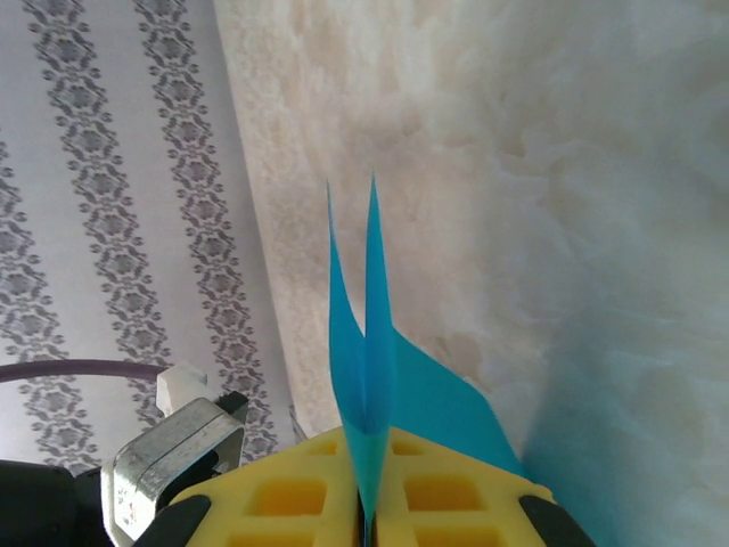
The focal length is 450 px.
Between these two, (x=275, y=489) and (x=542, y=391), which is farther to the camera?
(x=542, y=391)

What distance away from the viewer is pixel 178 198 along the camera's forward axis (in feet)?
2.247

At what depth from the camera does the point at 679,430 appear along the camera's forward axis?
127 millimetres

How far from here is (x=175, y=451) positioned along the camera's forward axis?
0.156 meters

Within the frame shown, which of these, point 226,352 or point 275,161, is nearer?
point 275,161

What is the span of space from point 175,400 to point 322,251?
0.236m

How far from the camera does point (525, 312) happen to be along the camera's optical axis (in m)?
0.177

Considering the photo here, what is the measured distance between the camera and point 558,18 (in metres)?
0.133

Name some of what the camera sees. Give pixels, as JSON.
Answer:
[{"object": "paper", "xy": [367, 365]}]

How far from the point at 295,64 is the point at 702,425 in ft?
1.160

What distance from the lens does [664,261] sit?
0.120 metres

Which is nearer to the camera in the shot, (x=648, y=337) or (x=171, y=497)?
(x=648, y=337)

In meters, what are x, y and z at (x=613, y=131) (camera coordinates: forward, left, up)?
(0.126, -0.070, 0.042)

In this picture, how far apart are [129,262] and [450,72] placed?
2.043 feet

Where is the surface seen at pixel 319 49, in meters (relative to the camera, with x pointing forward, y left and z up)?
(0.309, 0.031, 0.159)

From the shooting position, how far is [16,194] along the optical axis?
1.977 ft

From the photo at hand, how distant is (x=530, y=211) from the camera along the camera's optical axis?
0.162 metres

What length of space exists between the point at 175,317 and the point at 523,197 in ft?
2.144
